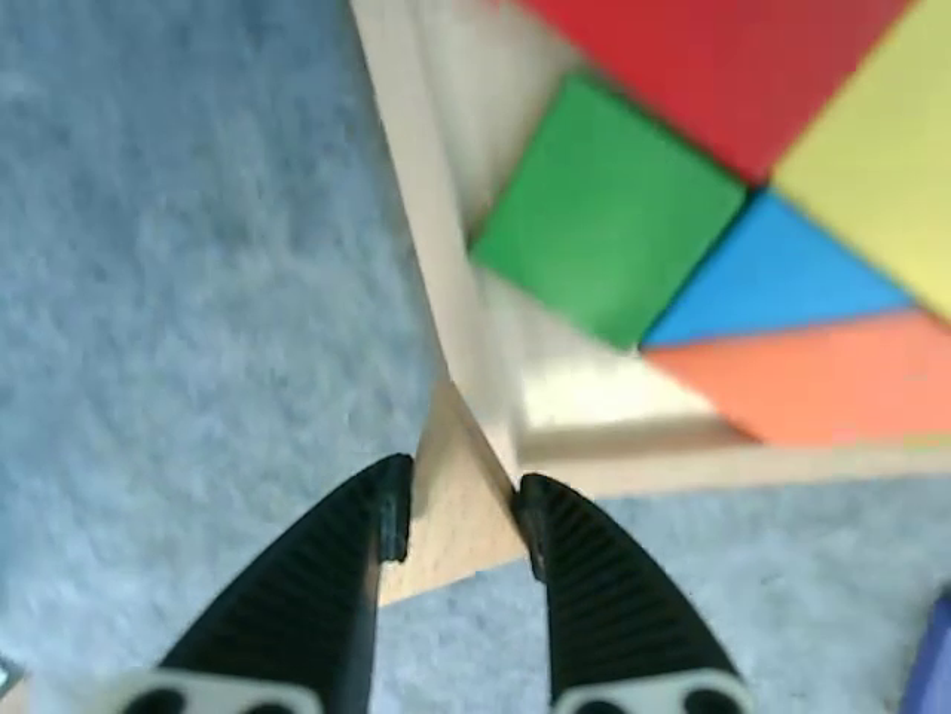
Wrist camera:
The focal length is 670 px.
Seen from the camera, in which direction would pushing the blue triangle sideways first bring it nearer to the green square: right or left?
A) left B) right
A) left
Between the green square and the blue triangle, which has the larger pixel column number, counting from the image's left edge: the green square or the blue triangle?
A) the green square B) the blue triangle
B) the blue triangle
